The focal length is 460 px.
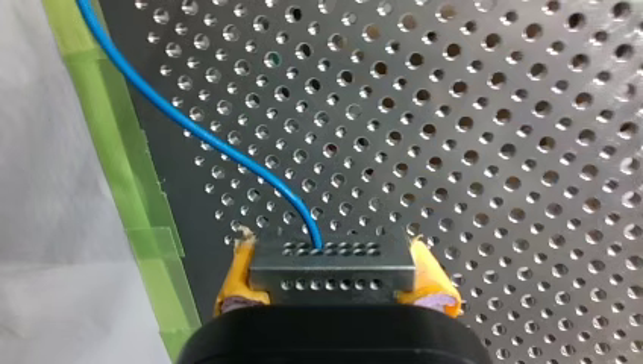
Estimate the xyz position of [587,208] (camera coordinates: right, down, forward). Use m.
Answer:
(0.152, 0.008, 0.263)

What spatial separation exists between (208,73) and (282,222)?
10.6cm

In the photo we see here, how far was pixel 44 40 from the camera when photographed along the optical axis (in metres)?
0.301

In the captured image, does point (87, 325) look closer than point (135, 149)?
No

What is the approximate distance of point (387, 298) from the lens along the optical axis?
0.374ft

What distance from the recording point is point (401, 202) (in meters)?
0.286

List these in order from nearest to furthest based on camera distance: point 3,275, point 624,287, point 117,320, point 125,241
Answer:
1. point 624,287
2. point 125,241
3. point 117,320
4. point 3,275

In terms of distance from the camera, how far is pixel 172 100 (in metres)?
0.293

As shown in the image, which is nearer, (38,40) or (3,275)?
(38,40)

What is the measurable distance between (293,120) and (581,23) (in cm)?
16.2

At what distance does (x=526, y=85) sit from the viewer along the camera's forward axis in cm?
24.5

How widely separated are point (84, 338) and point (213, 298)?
0.150 metres

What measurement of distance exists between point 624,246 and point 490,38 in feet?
0.470

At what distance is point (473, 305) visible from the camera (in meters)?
0.301

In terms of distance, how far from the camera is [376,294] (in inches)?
4.47

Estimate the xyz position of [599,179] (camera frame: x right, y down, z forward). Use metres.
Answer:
(0.153, -0.008, 0.254)

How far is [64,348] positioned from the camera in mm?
422

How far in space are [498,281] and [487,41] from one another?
0.146m

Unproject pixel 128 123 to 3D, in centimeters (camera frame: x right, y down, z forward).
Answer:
(-13.1, -4.8, 30.7)

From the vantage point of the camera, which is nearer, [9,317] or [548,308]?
[548,308]

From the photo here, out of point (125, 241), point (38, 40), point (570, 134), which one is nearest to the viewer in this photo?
point (570, 134)

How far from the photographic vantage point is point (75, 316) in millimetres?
401

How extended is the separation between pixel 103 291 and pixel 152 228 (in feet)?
0.293
